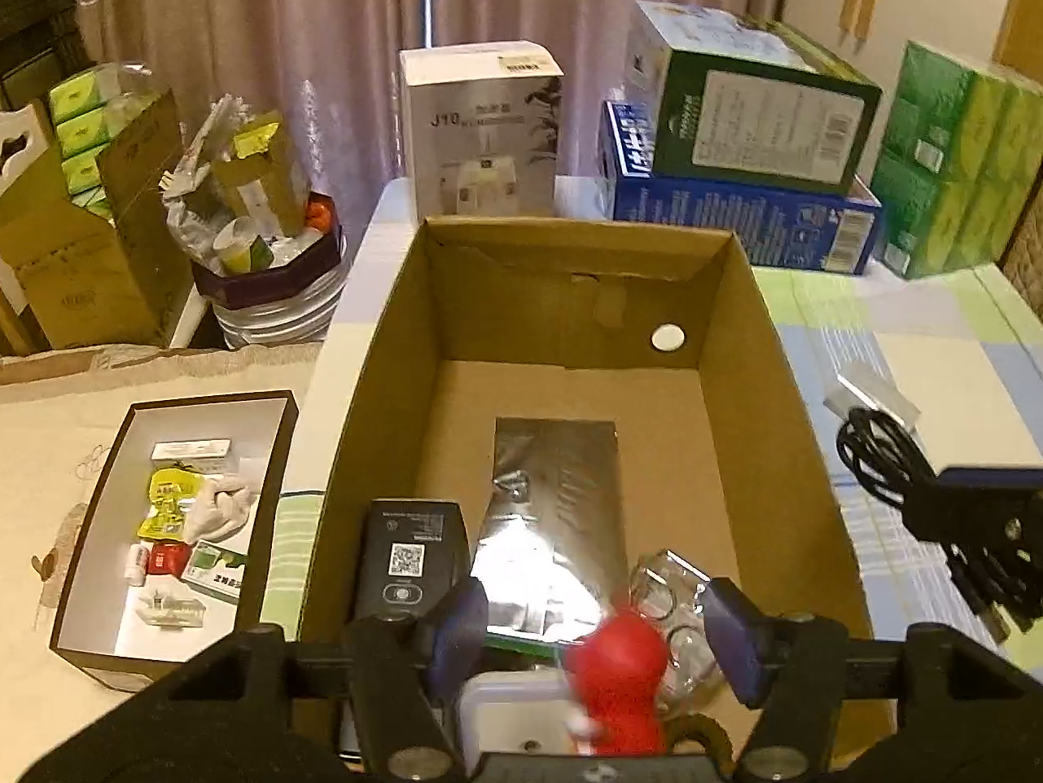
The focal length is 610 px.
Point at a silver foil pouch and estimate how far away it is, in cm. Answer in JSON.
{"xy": [549, 556], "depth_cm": 30.7}
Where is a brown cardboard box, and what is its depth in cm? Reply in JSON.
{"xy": [96, 284], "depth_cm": 75.4}
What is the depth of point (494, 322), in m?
0.440
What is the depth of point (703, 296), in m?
0.423
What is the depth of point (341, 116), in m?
1.305
